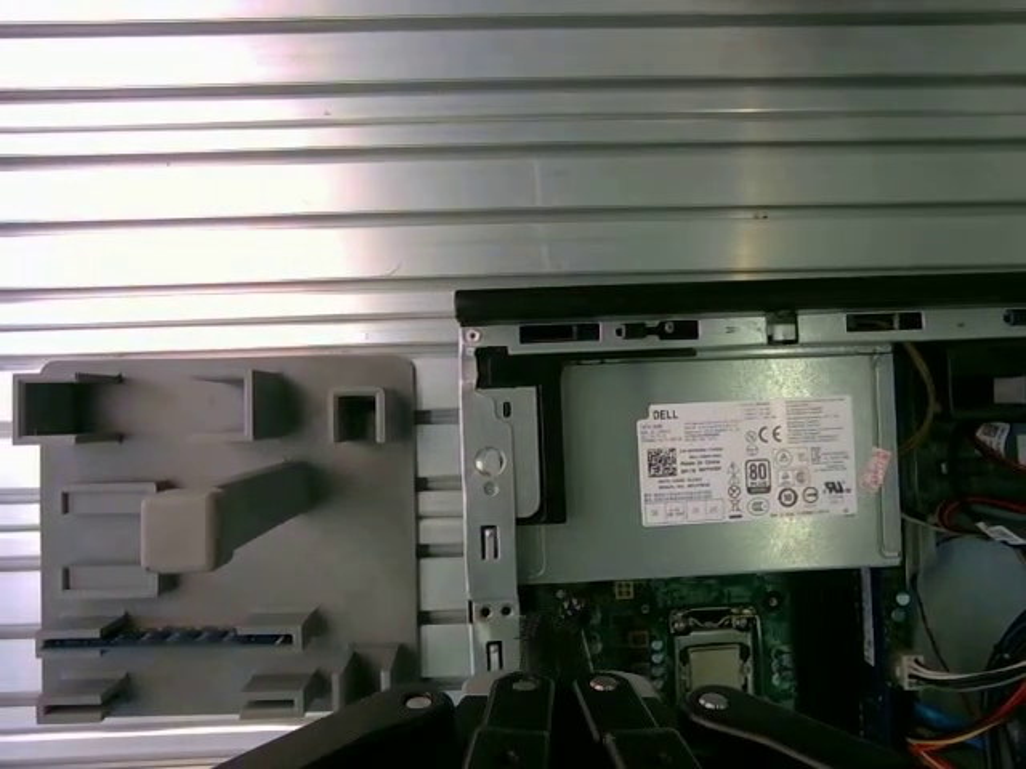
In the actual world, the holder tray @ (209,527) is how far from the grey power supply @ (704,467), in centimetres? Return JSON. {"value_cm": 18.1}
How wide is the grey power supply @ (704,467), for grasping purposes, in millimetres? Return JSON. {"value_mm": 77}
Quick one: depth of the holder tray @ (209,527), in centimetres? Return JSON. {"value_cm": 23.2}
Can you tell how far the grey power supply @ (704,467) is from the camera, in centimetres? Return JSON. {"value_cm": 22.3}
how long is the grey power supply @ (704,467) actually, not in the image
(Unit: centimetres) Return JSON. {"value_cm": 10.9}
